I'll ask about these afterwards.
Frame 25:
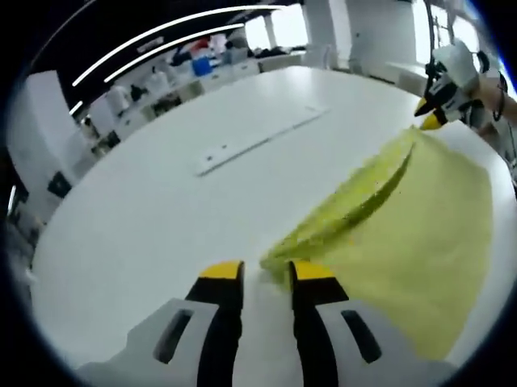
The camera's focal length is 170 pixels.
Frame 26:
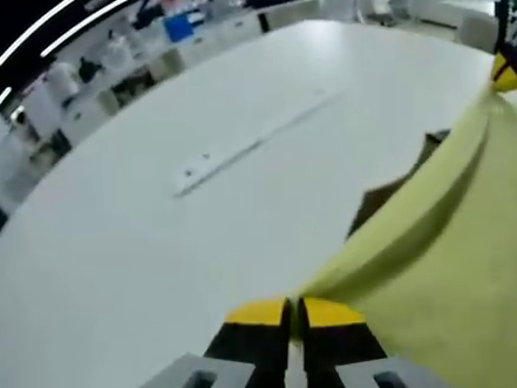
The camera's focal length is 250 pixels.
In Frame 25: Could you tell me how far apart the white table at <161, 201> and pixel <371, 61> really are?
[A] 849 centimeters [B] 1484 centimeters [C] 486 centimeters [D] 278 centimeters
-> C
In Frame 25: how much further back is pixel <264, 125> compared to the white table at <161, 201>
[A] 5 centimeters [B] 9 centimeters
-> B
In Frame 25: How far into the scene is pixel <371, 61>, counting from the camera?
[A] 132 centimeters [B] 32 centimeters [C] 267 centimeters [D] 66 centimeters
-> C
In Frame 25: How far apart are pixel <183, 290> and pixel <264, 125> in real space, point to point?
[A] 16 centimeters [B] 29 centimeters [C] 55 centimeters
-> B
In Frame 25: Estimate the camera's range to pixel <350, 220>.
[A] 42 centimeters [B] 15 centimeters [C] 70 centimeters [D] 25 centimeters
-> B
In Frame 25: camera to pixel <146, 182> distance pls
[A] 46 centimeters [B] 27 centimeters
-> B
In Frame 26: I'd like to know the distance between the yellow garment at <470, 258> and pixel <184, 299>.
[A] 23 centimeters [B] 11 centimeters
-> A
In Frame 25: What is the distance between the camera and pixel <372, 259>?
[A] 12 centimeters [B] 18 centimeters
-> A
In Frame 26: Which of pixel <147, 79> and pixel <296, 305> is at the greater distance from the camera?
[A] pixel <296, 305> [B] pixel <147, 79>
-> B
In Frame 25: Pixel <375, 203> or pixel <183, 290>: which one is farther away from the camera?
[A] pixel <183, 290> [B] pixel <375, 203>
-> B
